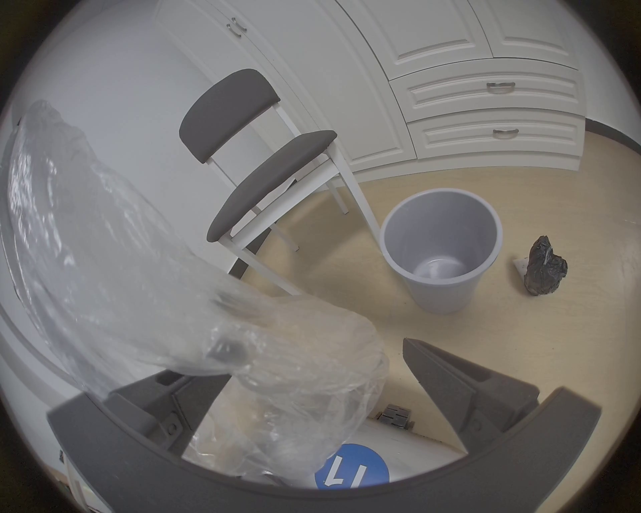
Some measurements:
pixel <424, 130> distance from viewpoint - 21.4 in.
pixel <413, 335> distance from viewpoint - 15.7 in.
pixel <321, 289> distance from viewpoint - 26.4 in.
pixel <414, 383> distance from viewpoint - 12.9 in.
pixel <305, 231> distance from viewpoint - 39.0 in.
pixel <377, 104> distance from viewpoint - 21.2 in.
